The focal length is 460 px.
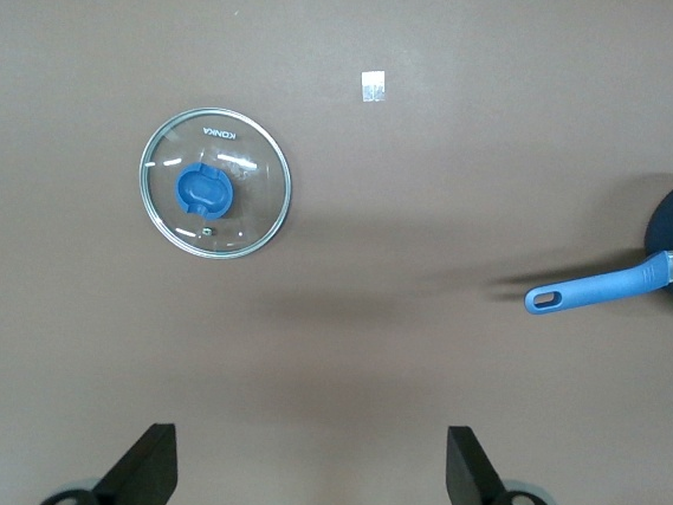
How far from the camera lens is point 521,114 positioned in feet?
1.65

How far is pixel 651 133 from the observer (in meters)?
0.50

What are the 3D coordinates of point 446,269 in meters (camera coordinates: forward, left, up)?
(0.552, -0.133, -0.020)

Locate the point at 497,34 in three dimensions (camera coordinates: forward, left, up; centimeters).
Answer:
(48.4, -17.0, 23.0)

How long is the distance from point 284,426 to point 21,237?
0.41 metres

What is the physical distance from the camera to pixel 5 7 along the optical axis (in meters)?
0.49

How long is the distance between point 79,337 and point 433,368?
1.499 ft

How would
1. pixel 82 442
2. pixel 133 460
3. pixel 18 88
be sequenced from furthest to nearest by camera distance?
pixel 82 442, pixel 18 88, pixel 133 460

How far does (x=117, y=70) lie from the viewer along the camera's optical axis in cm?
50.3

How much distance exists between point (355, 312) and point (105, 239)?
1.033ft

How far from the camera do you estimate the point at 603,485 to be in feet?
2.04

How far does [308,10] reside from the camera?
0.48 meters

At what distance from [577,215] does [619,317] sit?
14.6 cm

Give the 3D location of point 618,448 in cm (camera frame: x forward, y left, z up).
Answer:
(60.7, -38.3, -26.7)

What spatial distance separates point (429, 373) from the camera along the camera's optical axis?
58.8 cm

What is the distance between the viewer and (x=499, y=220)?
53.4cm

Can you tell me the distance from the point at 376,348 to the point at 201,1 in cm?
44.1

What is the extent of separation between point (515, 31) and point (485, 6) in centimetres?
4.1

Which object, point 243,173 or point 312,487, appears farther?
point 312,487

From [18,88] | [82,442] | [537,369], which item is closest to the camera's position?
[18,88]

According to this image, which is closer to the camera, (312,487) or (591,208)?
(591,208)

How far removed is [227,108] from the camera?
0.51m

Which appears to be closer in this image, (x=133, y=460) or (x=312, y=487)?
(x=133, y=460)
